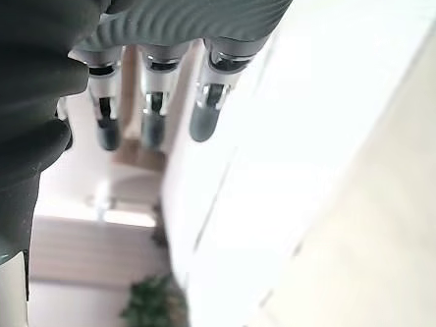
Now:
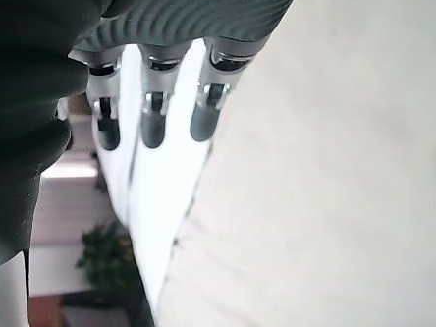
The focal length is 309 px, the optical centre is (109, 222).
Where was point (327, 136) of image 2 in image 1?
[429, 279]
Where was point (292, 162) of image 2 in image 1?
[388, 292]
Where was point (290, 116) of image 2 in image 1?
[389, 247]
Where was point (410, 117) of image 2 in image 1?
out of view
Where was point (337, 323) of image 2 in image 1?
out of view
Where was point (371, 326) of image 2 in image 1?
out of view
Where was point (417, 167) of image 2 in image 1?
out of view
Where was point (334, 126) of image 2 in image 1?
out of view
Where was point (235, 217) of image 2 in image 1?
[317, 326]
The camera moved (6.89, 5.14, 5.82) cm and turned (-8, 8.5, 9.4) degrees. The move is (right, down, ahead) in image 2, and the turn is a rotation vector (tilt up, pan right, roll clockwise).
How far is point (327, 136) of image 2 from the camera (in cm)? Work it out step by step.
In image 1: (429, 279)
Lens distortion: small
Corrected for the turn = (429, 279) rotated by (8, -8.5, -9.4) degrees = (346, 189)
Parallax in y = 189 - 136 = 53 px
Pixels from centre = 189 - 222 = -33 px
Depth = (focal length * move down - pixels from centre * move ahead) / parallax = (309 * 5.14 - (-33) * 5.82) / 53 = (1588.26 - (-192.06)) / 53 = 1780.32 / 53 = 33.6 cm
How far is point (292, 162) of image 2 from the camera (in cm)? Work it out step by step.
In image 1: (388, 292)
Lens distortion: small
Corrected for the turn = (388, 292) rotated by (8, -8.5, -9.4) degrees = (315, 206)
Parallax in y = 206 - 162 = 44 px
Pixels from centre = 206 - 222 = -16 px
Depth = (focal length * move down - pixels from centre * move ahead) / parallax = (309 * 5.14 - (-16) * 5.82) / 44 = (1588.26 - (-93.12)) / 44 = 1681.38 / 44 = 38.2 cm
